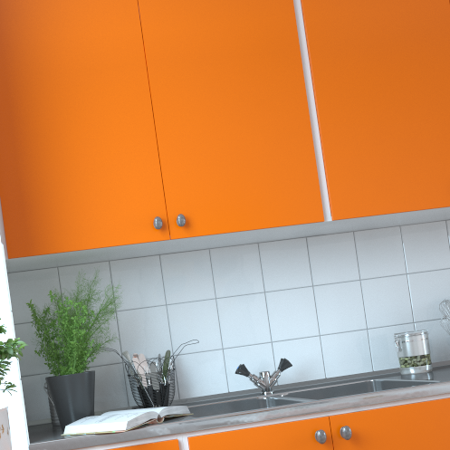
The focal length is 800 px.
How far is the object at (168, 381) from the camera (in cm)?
278.6
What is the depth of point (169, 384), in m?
2.796
